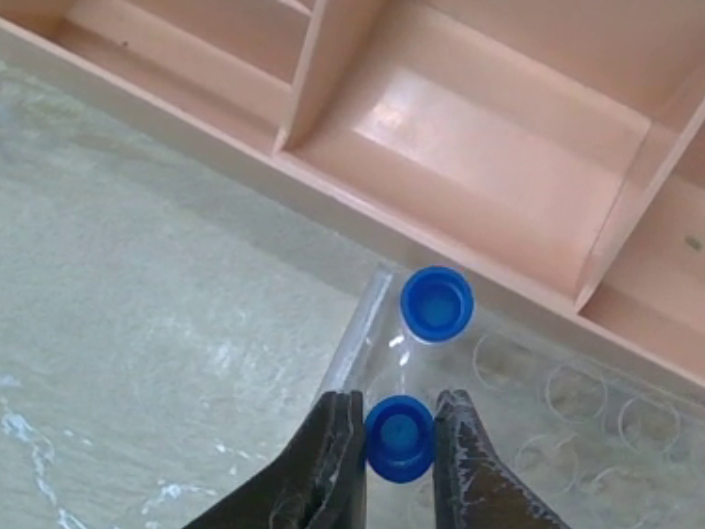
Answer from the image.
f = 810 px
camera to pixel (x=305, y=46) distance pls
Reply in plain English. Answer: In this image, the depth of pixel (x=305, y=46) is roughly 17.9 centimetres.
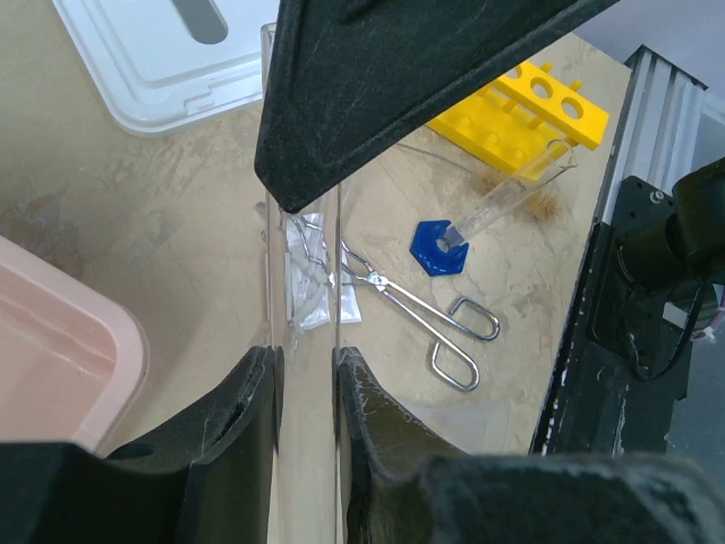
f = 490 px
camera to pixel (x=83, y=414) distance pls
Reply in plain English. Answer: In this image, the depth of pixel (x=83, y=414) is roughly 31.6 centimetres.
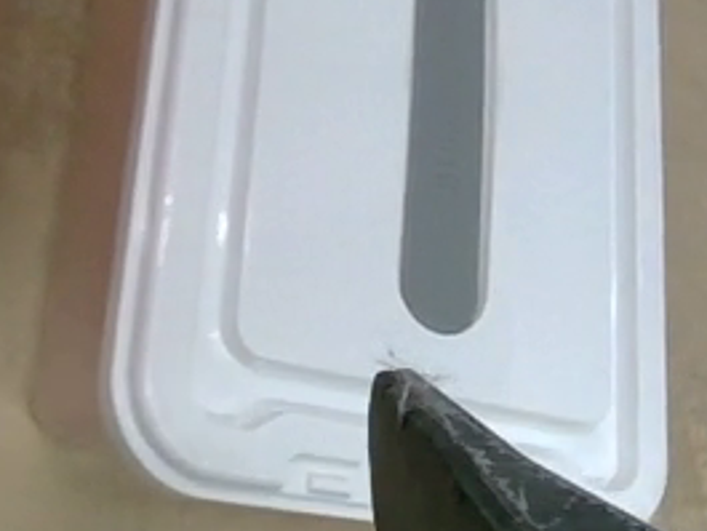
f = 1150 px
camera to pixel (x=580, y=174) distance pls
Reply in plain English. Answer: In this image, the depth of pixel (x=580, y=174) is roughly 42.6 centimetres.
